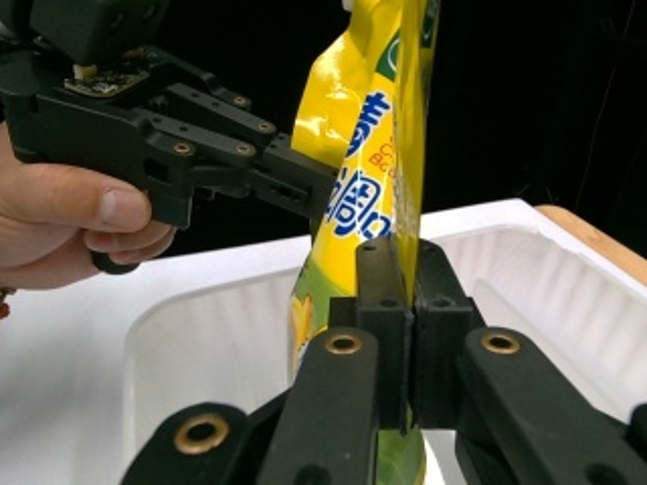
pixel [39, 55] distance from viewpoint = 0.179m
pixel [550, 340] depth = 0.256m
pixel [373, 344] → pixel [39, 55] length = 0.184m
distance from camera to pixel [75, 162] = 0.170m
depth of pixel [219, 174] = 0.167m
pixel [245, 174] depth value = 0.169m
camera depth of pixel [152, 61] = 0.193m
